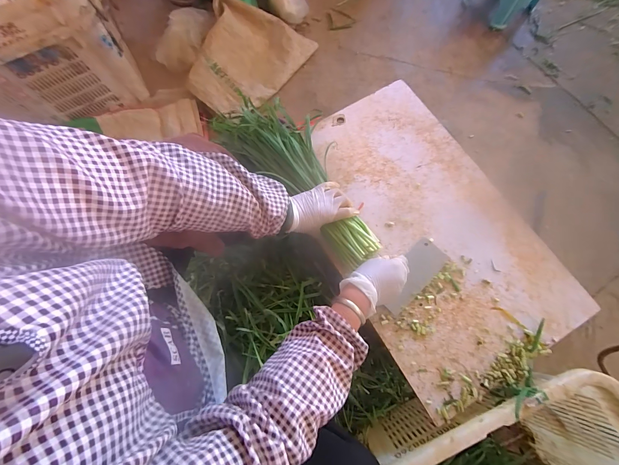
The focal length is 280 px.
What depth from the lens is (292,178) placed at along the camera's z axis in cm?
58.4

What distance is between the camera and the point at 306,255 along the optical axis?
67.4 centimetres

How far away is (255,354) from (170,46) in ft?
3.94

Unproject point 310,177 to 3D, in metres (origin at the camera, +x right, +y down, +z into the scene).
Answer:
(0.002, -0.115, 0.584)

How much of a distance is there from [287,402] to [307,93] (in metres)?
1.11

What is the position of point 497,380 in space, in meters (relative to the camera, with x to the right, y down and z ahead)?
(0.345, 0.272, 0.514)

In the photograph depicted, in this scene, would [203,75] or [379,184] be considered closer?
[379,184]

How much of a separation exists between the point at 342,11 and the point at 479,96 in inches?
28.43

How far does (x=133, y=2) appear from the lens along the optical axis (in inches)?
50.11

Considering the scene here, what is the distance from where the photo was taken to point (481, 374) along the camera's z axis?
0.53m

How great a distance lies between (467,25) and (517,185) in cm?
79.2

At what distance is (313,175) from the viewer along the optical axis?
1.923 feet

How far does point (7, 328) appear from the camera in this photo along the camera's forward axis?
0.16 metres

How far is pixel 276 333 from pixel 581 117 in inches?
54.41

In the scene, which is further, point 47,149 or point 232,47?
point 232,47

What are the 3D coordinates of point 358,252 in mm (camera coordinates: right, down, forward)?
(94, 39, 538)

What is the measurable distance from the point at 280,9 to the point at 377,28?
0.44 meters

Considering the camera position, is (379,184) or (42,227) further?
(379,184)

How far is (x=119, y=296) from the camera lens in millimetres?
278

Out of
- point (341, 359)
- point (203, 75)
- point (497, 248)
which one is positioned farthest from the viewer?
point (203, 75)

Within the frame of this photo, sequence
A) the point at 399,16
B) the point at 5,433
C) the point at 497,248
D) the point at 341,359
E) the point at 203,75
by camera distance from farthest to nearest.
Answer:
1. the point at 399,16
2. the point at 203,75
3. the point at 497,248
4. the point at 341,359
5. the point at 5,433

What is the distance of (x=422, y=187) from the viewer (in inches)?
25.29

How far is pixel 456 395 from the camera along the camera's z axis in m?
0.51
